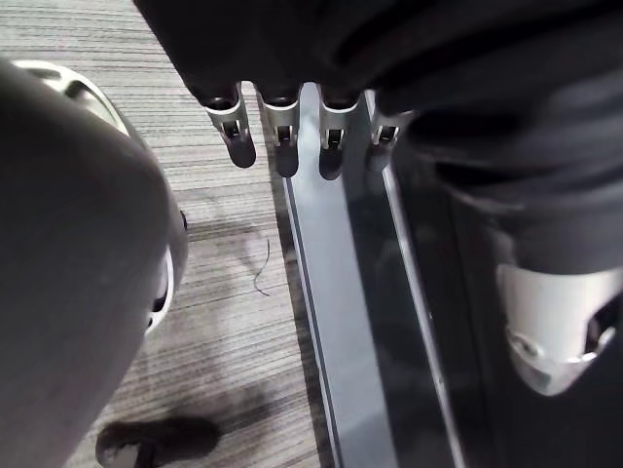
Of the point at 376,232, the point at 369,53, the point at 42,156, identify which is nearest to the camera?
the point at 369,53

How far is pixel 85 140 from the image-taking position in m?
0.119

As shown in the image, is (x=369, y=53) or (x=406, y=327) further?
(x=406, y=327)

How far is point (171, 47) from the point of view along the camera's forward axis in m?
0.073

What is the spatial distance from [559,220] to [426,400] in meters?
0.564

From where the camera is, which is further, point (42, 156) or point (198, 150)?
point (198, 150)

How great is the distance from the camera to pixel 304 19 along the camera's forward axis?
6.1 cm

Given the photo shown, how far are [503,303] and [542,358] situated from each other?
0.086 feet

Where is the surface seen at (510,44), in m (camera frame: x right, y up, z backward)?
(0.032, 0.033, -0.050)

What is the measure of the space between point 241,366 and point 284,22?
23.47 inches

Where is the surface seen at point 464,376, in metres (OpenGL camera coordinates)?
(0.276, -0.256, -0.571)

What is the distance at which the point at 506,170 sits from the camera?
6.8 cm

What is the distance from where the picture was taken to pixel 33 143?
100 millimetres

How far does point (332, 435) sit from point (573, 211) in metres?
0.508

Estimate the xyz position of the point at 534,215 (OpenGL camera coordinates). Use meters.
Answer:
(0.053, 0.007, -0.074)

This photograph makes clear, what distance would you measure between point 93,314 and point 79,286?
17 mm

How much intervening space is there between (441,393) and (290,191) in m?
0.456

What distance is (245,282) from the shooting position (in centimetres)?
57.8

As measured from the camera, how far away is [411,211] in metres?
0.554

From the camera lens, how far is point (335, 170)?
0.521 feet

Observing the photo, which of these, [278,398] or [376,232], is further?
[278,398]

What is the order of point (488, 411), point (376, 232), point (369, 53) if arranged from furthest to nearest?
point (488, 411) → point (376, 232) → point (369, 53)

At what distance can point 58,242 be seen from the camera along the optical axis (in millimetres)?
111
